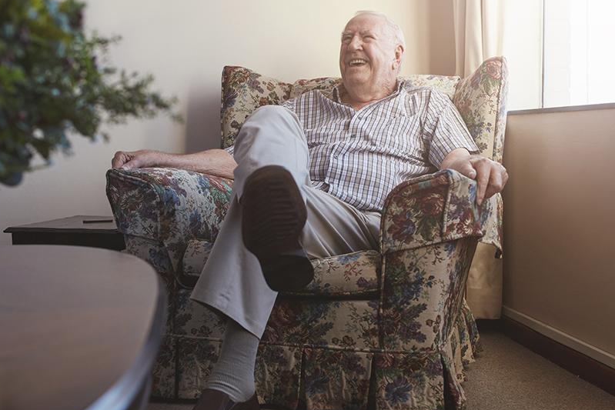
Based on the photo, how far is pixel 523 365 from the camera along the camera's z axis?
89.7 inches

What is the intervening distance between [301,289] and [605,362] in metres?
0.98

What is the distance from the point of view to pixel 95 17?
9.29 feet

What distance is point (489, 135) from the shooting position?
7.79ft

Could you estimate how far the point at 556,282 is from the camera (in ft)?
7.69

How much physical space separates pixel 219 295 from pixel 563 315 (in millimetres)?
1244

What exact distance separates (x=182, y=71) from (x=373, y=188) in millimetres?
1184

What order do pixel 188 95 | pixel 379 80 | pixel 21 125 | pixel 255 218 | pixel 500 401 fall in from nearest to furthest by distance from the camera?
pixel 21 125
pixel 255 218
pixel 500 401
pixel 379 80
pixel 188 95

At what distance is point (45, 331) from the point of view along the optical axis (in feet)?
2.17

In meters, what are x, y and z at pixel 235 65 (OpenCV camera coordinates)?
(-0.30, -0.57, 2.87)

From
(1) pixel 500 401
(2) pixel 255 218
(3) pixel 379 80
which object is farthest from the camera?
(3) pixel 379 80

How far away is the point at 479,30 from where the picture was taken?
2.74 m

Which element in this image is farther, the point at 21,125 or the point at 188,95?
the point at 188,95

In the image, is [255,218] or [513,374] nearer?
[255,218]

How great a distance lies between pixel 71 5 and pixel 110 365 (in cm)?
33

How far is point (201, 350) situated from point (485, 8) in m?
1.71

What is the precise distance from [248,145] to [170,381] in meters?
0.74

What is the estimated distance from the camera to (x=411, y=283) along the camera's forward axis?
1.77 metres

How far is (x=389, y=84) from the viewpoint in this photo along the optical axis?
2.48 m

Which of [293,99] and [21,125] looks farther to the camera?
[293,99]

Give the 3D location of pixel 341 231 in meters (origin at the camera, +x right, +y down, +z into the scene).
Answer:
(0.09, 0.07, 1.91)

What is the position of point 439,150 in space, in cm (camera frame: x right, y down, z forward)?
(42, -17, 217)

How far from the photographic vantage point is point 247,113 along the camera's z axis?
103 inches
